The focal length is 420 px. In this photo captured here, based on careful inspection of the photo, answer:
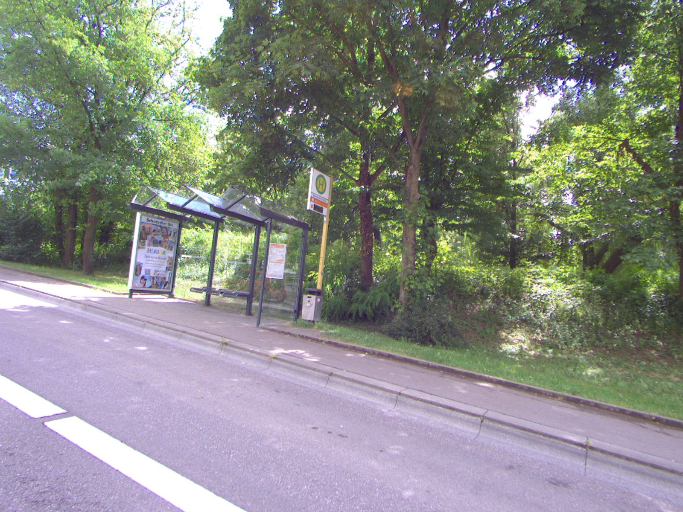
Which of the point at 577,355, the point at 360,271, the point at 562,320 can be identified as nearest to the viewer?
the point at 577,355

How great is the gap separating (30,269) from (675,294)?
810 inches

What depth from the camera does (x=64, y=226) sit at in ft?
66.5

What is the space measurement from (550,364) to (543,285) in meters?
5.70

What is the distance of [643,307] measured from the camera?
11.5 metres

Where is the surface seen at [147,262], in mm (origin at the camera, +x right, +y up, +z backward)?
(-5305, -173, -11483)

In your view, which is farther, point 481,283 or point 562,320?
point 481,283

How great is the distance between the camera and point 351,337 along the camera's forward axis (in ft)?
27.6

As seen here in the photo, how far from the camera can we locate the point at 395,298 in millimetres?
11760

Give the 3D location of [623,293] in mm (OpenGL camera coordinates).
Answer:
(8406, -1096, -12632)

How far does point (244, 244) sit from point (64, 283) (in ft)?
27.7

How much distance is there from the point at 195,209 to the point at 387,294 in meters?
5.57

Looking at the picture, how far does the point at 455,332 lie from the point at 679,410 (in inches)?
180

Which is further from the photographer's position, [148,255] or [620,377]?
[148,255]

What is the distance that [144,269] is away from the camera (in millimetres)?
11380

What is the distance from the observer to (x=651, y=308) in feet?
37.4

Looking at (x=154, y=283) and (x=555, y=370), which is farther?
(x=154, y=283)

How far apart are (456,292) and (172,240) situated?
8737 millimetres

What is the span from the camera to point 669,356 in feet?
30.7

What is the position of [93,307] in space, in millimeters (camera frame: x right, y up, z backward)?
(-5098, -1024, -8591)

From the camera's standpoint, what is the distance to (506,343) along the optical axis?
1068 cm

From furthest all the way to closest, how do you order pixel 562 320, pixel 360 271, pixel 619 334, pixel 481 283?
pixel 360 271, pixel 481 283, pixel 562 320, pixel 619 334

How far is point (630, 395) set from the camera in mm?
6512
